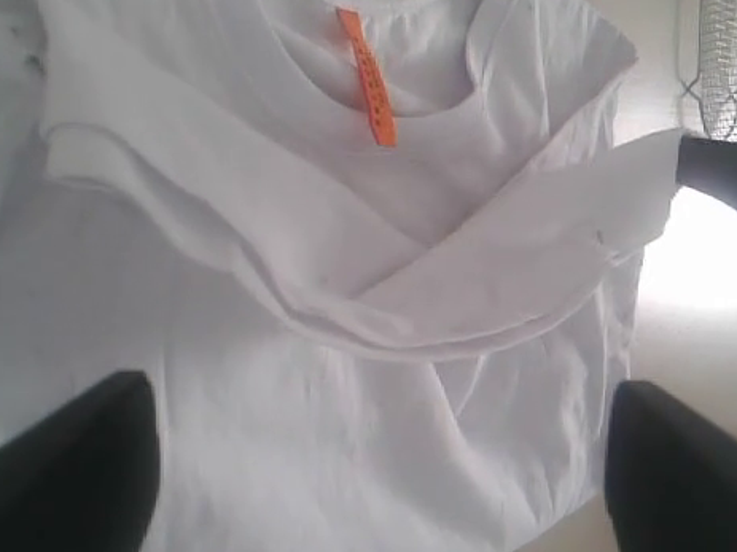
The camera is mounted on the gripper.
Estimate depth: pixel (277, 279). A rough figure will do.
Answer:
27 cm
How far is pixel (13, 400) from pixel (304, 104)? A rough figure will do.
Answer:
14 cm
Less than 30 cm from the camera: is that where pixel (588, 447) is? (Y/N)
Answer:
N
